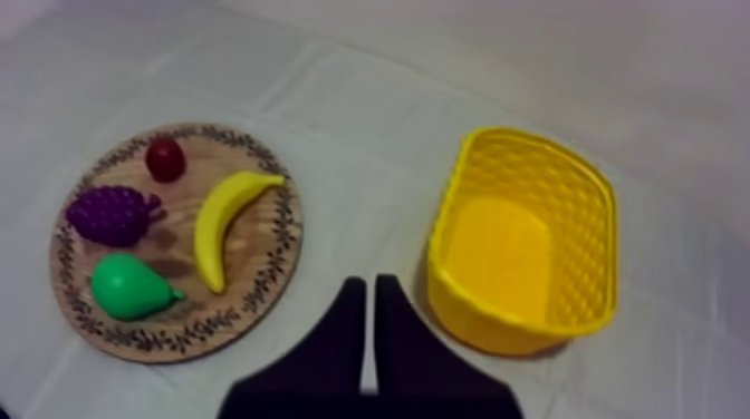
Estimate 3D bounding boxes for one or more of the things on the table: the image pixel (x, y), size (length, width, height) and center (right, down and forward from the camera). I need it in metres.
yellow plastic basket: [522, 256], [0.221, 0.182, 0.109], [0.147, 0.037, 0.420] m

